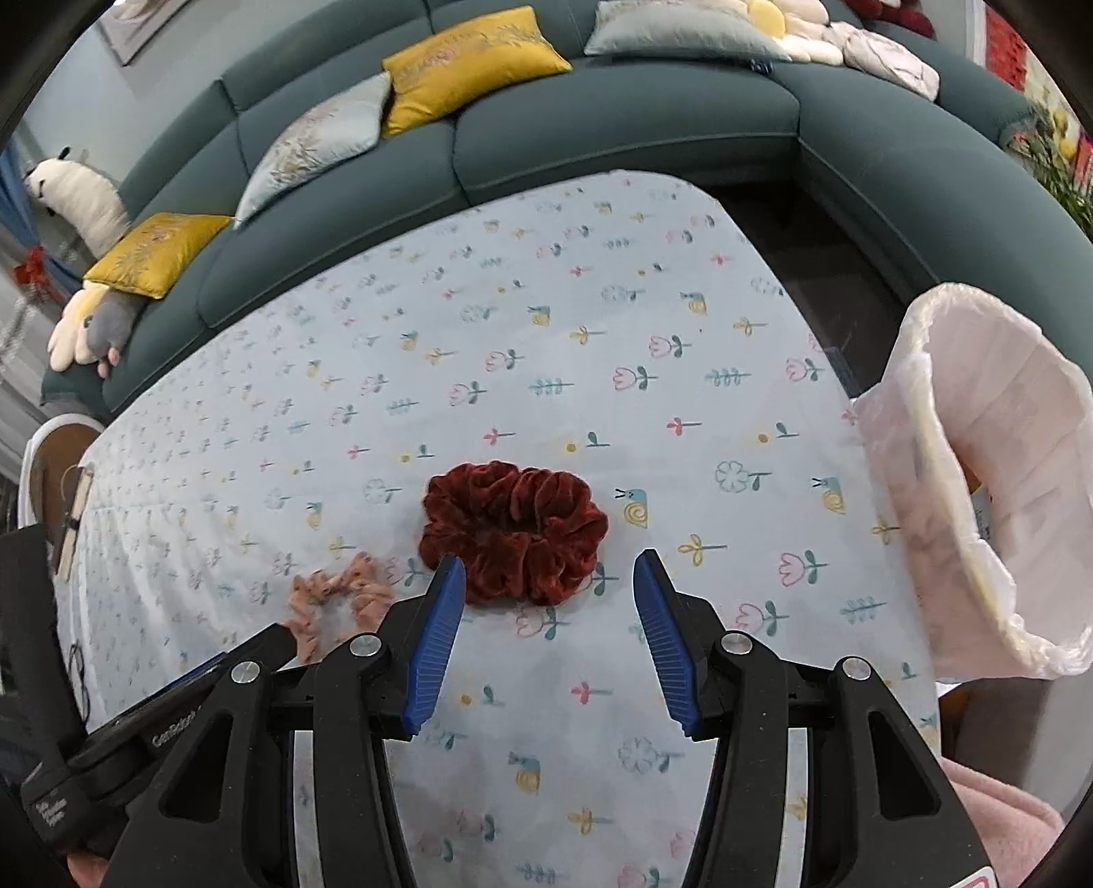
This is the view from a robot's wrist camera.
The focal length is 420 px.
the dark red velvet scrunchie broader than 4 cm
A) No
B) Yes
B)

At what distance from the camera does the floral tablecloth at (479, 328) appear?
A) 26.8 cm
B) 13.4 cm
A)

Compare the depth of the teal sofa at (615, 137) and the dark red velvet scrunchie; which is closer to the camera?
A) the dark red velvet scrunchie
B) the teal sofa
A)

